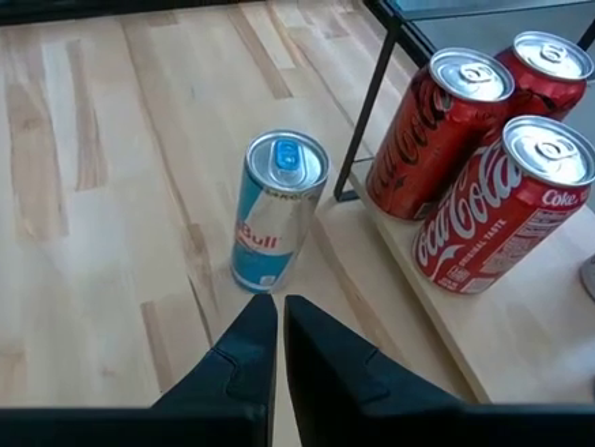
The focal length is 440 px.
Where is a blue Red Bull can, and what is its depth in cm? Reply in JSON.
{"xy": [286, 164], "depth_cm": 26.9}
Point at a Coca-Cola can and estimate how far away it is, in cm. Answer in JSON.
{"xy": [519, 190], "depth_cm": 24.1}
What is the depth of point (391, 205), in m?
0.350
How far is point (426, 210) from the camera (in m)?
0.345
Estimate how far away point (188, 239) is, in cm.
39.1
